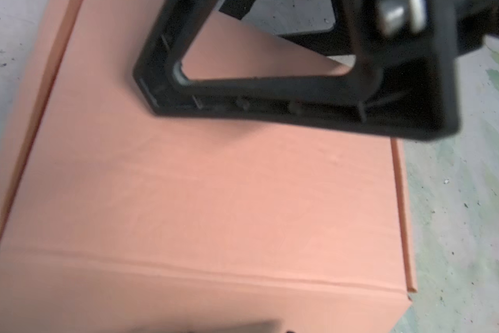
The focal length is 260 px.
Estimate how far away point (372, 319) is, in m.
0.108
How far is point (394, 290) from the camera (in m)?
0.104
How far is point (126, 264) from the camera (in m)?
0.078
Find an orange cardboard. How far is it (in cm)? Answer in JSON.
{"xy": [154, 229], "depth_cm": 8.3}
